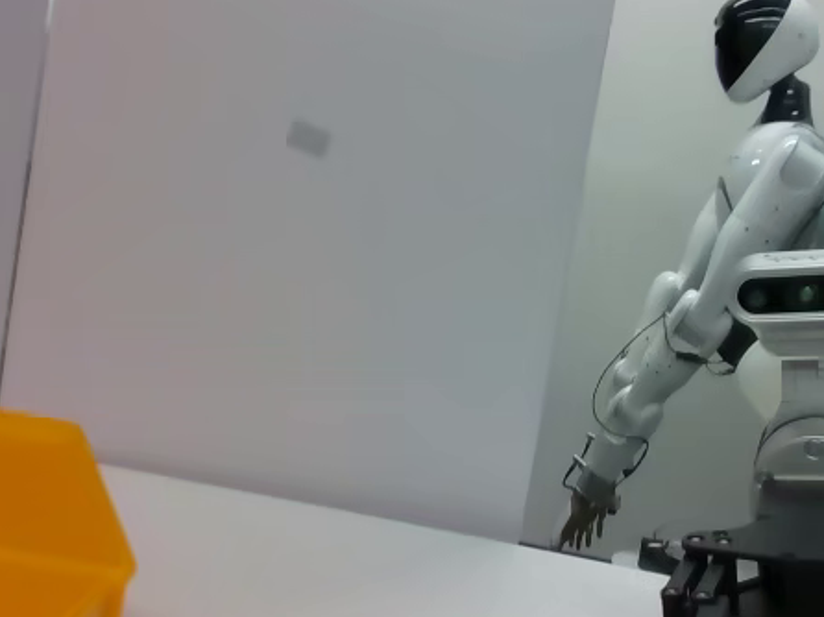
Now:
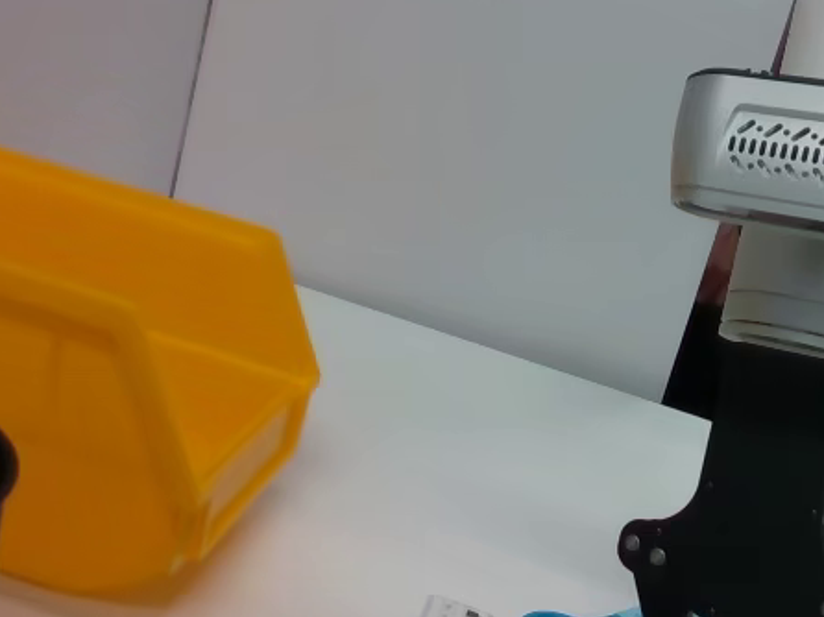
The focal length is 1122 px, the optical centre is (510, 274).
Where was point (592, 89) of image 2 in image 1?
[413, 244]
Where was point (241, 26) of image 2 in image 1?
[59, 217]
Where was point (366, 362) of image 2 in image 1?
[206, 541]
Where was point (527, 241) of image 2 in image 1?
[367, 396]
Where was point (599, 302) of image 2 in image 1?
[444, 448]
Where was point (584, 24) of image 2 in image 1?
[399, 184]
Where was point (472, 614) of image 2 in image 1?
out of view
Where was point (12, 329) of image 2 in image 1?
out of view
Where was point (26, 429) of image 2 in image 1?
out of view
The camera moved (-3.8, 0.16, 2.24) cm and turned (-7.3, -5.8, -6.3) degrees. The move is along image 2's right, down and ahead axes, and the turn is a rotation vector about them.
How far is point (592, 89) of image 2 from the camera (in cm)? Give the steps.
Same point in image 1: (413, 244)
Lens distortion: small
Without the rotation = (413, 244) rotated by (7.3, 5.8, 6.3) degrees = (538, 96)
Parallax in x = 538 - 592 = -54 px
Pixels from centre = 538 - 510 = 28 px
Depth = (focal length × move right - pixels from centre × move ahead) / parallax = (1122 × (-3.8) - 28 × 2.24) / (-54) = (-4263.6 - 62.72) / (-54) = -4326.32 / (-54) = 80.1 cm
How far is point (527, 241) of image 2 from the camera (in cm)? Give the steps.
Same point in image 1: (367, 396)
Lens distortion: small
Without the rotation = (367, 396) rotated by (7.3, 5.8, 6.3) degrees = (477, 242)
Parallax in x = 477 - 527 = -50 px
Pixels from centre = 477 - 510 = -33 px
Depth = (focal length × move right - pixels from centre × move ahead) / parallax = (1122 × (-3.8) - (-33) × 2.24) / (-50) = (-4263.6 - (-73.92)) / (-50) = -4189.68 / (-50) = 83.8 cm
